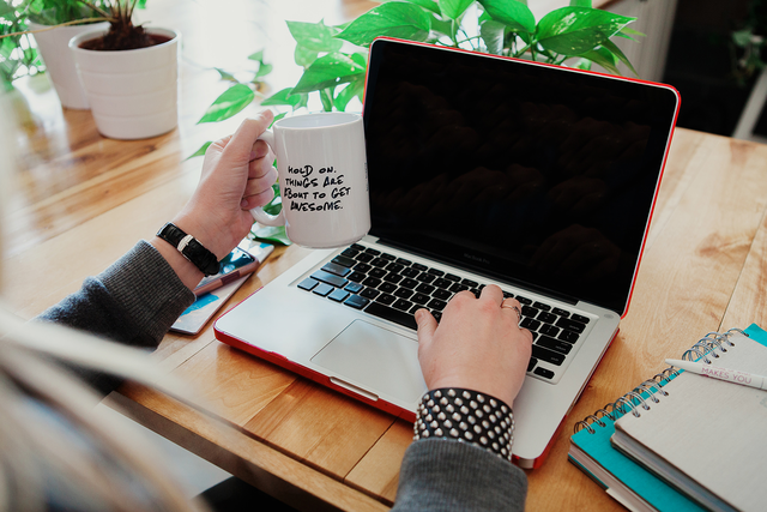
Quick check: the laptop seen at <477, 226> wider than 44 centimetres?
no

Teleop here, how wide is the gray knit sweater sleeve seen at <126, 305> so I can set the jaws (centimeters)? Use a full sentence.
The breadth of the gray knit sweater sleeve seen at <126, 305> is about 9.1 centimetres.

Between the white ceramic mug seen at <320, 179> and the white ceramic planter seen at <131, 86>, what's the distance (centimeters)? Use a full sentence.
The white ceramic mug seen at <320, 179> and the white ceramic planter seen at <131, 86> sit about 49.2 centimetres from each other.

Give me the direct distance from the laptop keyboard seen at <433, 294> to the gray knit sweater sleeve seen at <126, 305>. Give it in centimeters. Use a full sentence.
As the crow flies, the laptop keyboard seen at <433, 294> to the gray knit sweater sleeve seen at <126, 305> is 26.6 centimetres.

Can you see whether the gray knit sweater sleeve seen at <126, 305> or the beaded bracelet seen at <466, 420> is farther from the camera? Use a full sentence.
Of the gray knit sweater sleeve seen at <126, 305> and the beaded bracelet seen at <466, 420>, the more distant from the viewpoint is the gray knit sweater sleeve.

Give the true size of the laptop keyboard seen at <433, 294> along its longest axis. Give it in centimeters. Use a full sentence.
In real life, the laptop keyboard seen at <433, 294> is about 25.3 centimetres long.

